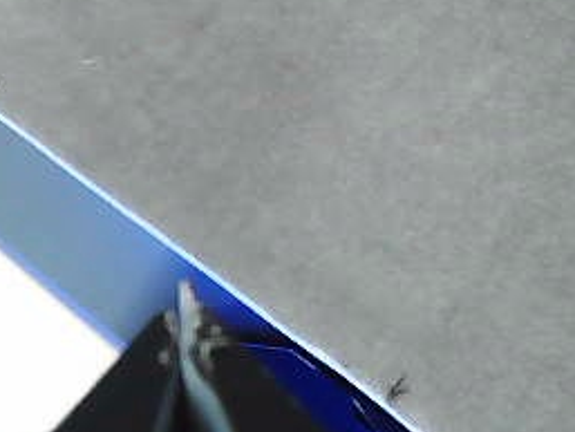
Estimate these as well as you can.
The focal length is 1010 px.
Give me the direct distance from the surface at <258, 224> to the surface at <220, 16>. Tell me briefly.
The surface at <258, 224> and the surface at <220, 16> sit about 89 mm from each other.
In the actual world, the surface at <236, 236> is how far from the surface at <376, 303>? Tell me briefly.
The surface at <236, 236> and the surface at <376, 303> sit about 59 mm from each other.
Can you estimate how far the surface at <341, 133> is from the surface at <435, 350>? Tell me briefly.
The real-world distance between the surface at <435, 350> and the surface at <341, 133> is approximately 85 mm.
Estimate how far from the lens the surface at <115, 101> is. Tell me briefly.
In this image, the depth of the surface at <115, 101> is roughly 410 mm.
distance camera the surface at <258, 224>
Tell me briefly.
The camera sees the surface at <258, 224> at a depth of 379 mm.
The surface at <376, 303> is less than 600 mm from camera, true? Answer yes or no.
Yes.
depth from camera for the surface at <220, 16>
Tell me briefly.
Measured from the camera, the surface at <220, 16> is 404 mm away.
From this vantage point, how far off is the surface at <435, 350>? Tell me briefly.
From the lens, the surface at <435, 350> is about 349 mm away.
